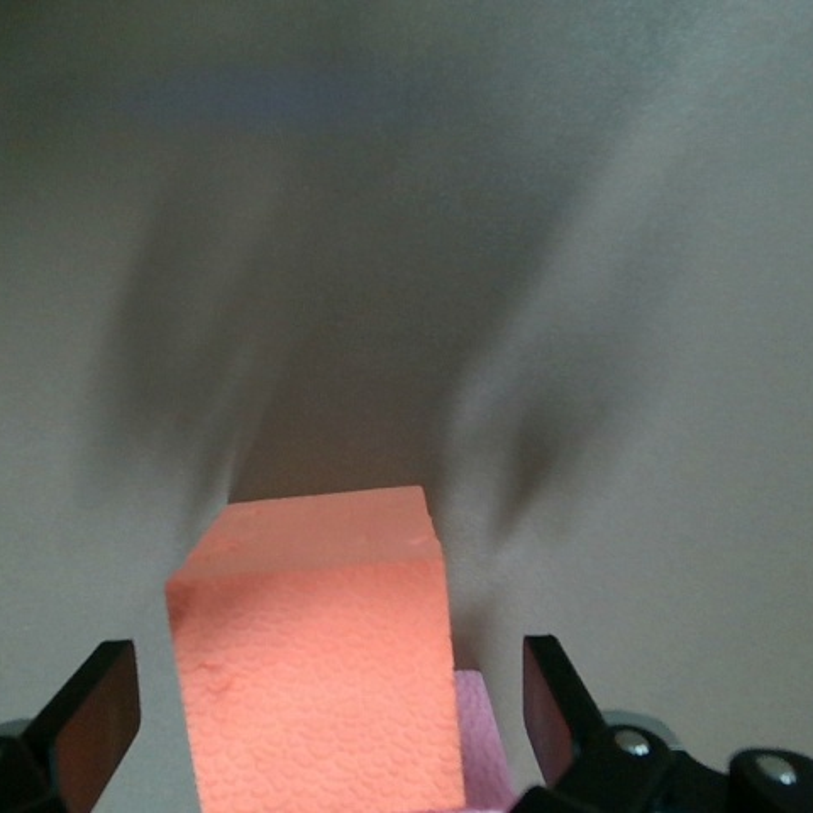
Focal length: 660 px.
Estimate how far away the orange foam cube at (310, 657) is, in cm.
14.3
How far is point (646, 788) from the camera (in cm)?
9.4
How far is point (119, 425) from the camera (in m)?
0.192
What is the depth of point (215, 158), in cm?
18.0
